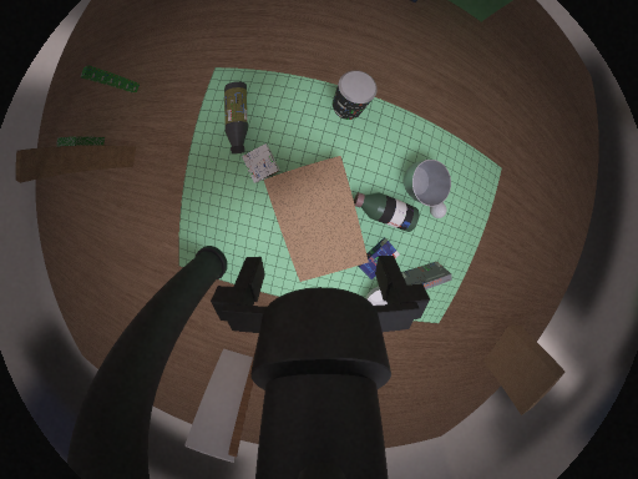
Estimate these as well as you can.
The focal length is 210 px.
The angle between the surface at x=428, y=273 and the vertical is 0°.
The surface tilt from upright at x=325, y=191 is 90°.
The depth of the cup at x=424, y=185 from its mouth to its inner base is 0.074 m.
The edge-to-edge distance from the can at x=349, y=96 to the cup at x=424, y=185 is 0.150 m.
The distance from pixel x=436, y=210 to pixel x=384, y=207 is 0.143 m.
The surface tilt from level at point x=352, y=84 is 0°.
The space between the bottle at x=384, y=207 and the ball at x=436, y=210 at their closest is 0.046 m.
